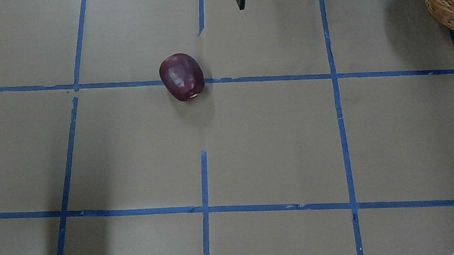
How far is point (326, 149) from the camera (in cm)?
81.8
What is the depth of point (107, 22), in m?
0.950
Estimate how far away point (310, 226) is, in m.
0.767
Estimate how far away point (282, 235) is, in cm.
76.3
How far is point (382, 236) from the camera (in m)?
0.751
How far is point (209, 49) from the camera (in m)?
0.909
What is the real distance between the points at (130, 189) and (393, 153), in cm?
45.9
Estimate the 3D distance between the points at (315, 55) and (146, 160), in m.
0.377
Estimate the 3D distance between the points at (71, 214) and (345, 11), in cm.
64.6
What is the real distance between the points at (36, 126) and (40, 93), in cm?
6.9
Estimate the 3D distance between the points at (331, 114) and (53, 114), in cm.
51.1
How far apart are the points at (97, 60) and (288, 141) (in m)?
0.395
